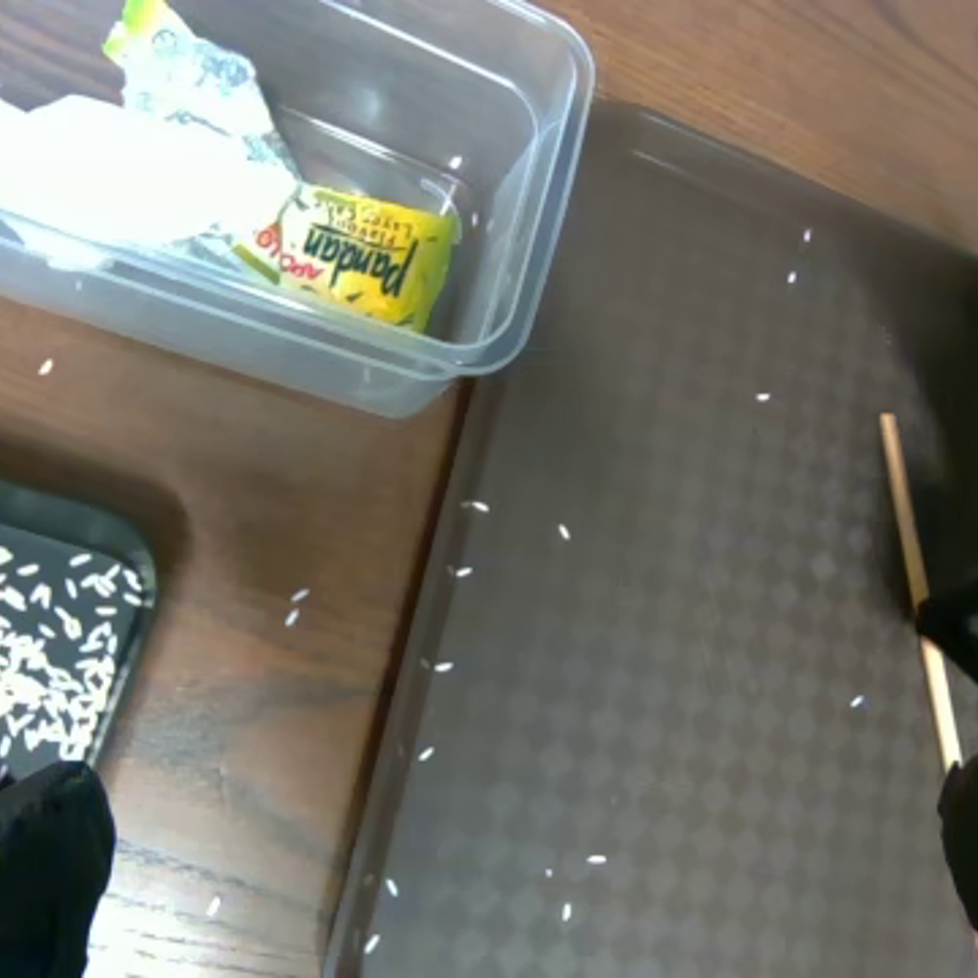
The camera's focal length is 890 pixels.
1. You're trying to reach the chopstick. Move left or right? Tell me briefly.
Right, that's it.
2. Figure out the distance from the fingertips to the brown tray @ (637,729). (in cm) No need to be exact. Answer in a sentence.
It's 27 centimetres.
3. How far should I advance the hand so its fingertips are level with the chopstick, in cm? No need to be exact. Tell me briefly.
Looks like 32 centimetres.
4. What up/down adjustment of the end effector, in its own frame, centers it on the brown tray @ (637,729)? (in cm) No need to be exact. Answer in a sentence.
You'd move 17 centimetres down.
